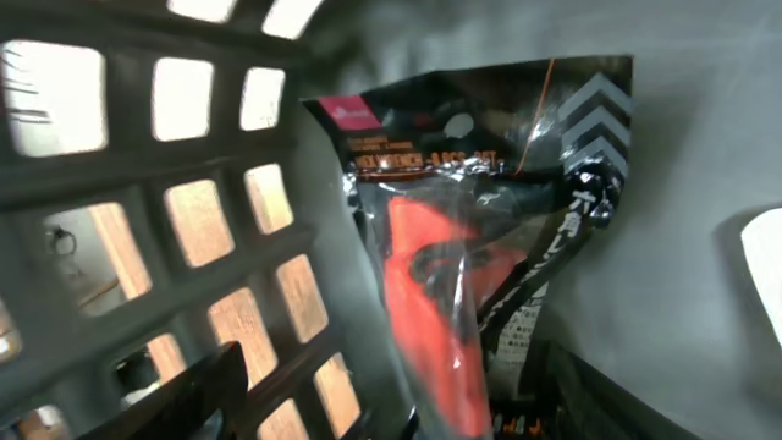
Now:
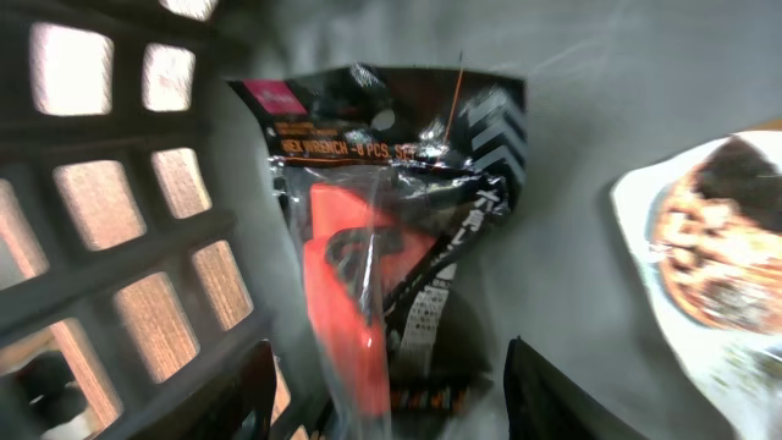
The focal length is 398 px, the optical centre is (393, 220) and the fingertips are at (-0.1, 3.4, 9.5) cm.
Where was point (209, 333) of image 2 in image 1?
[286, 346]
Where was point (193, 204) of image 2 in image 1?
[277, 219]
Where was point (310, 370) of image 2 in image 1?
[388, 386]
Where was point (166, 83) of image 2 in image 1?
[259, 103]
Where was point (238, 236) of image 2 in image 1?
[317, 251]
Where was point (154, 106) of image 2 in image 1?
[247, 126]
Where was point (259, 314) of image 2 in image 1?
[333, 329]
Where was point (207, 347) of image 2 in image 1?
[284, 361]
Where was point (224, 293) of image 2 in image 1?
[302, 308]
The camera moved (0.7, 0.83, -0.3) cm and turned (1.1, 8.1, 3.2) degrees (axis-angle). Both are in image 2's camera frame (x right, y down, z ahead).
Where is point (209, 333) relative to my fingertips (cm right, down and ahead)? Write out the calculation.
In image 1: (286, 346)
Lens distortion: small
Without the rotation = (286, 346) rotated by (-1.1, -8.1, -3.2) degrees = (230, 369)
Parallax in y = 369 - 333 = 36 px
Pixels from centre = 369 - 220 = 149 px
Depth = (focal length * move down - pixels from centre * move ahead) / parallax = (398 * 0.83 - 149 * (-0.3)) / 36 = (330.34 - (-44.7)) / 36 = 375.04 / 36 = 10.4 cm
Right of the camera = (x - centre x) * depth / focal length = (209 - 393) * 10.4 / 398 = -4.8 cm
Down from the camera = (y - centre y) * depth / focal length = (333 - 220) * 10.4 / 398 = 3.0 cm
From the fingertips = (right, down, depth) - fingertips = (-4.8, 3.0, 10.4) - (-0.1, 3.4, 9.5) = (-4.7, -0.4, 0.9) cm
Is that point where the fingertips would close? maybe
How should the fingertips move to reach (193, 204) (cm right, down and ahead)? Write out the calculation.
In image 1: (277, 219)
Lens distortion: small
Without the rotation = (277, 219) rotated by (-1.1, -8.1, -3.2) degrees = (213, 235)
Parallax in y = 235 - 204 = 31 px
Pixels from centre = 235 - 220 = 15 px
Depth = (focal length * move down - pixels from centre * move ahead) / parallax = (398 * 0.83 - 15 * (-0.3)) / 31 = (330.34 - (-4.5)) / 31 = 334.84 / 31 = 10.8 cm
Right of the camera = (x - centre x) * depth / focal length = (193 - 393) * 10.8 / 398 = -5.4 cm
Down from the camera = (y - centre y) * depth / focal length = (204 - 220) * 10.8 / 398 = -0.4 cm
From the fingertips = (right, down, depth) - fingertips = (-5.4, -0.4, 10.8) - (-0.1, 3.4, 9.5) = (-5.3, -3.8, 1.3) cm
Is that point where the fingertips would close? no
